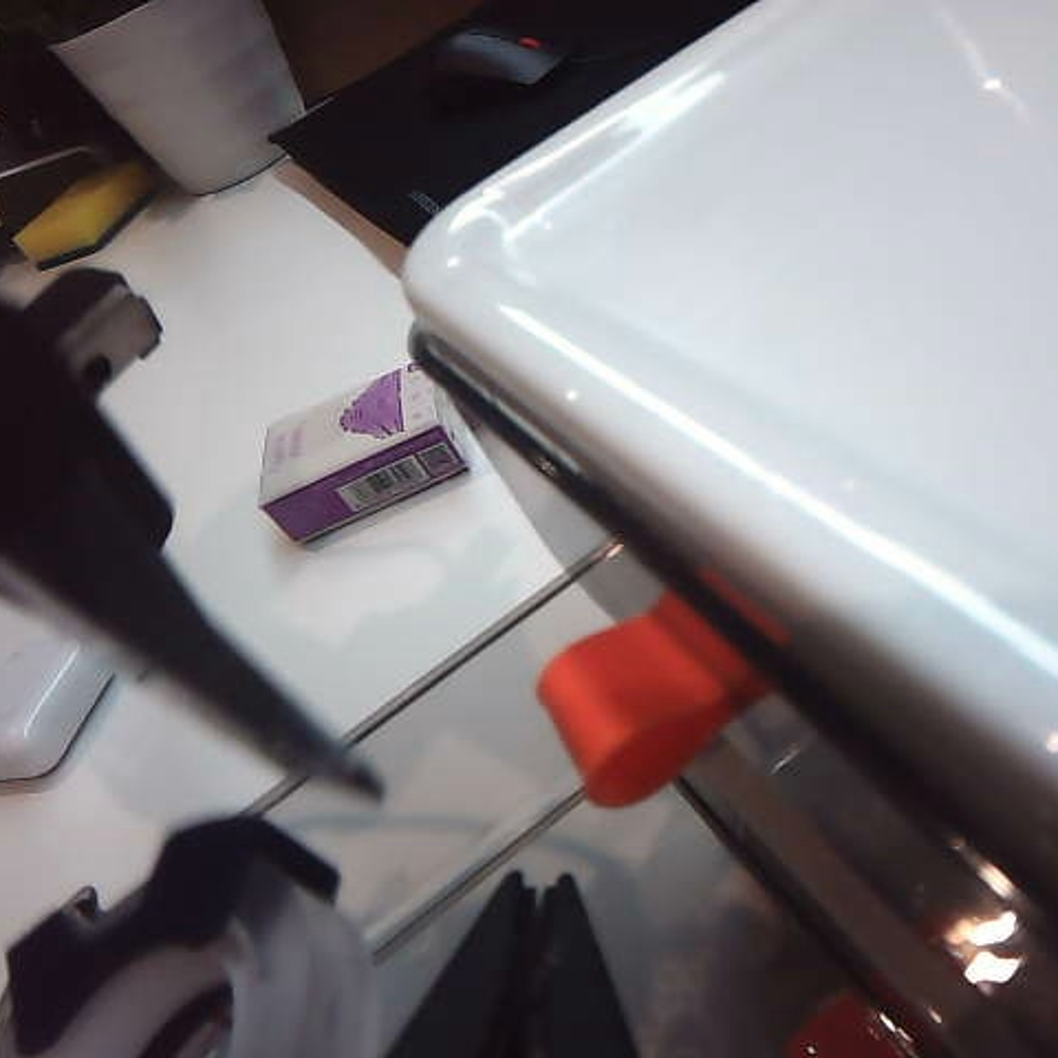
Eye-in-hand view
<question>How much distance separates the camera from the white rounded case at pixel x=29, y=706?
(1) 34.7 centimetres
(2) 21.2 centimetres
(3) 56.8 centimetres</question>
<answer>(1) 34.7 centimetres</answer>
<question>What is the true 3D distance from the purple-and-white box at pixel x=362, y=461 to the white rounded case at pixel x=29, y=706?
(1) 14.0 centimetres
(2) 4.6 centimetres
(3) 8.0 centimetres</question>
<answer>(1) 14.0 centimetres</answer>
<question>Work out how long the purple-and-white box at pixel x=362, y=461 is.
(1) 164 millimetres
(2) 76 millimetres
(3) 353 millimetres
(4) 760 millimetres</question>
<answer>(2) 76 millimetres</answer>
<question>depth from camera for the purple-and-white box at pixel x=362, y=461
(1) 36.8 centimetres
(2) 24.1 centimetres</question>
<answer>(1) 36.8 centimetres</answer>
